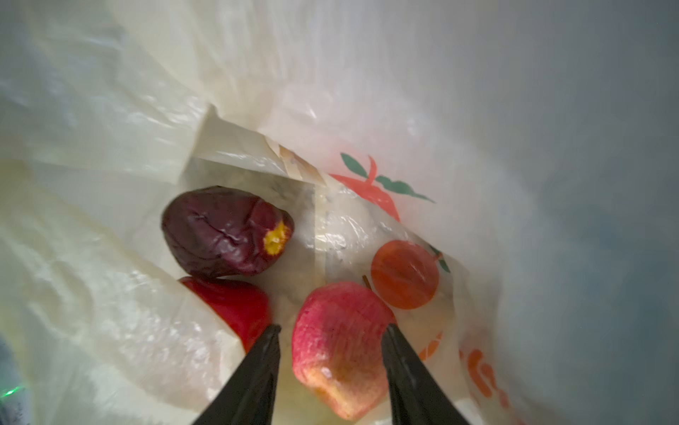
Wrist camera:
Query: How long does the wrinkled dark purple fruit located at (224, 232) measure from end to end?
Result: 77 millimeters.
Query: Quick one: depth of the smooth red fruit located at (234, 308)?
Result: 139 millimeters.
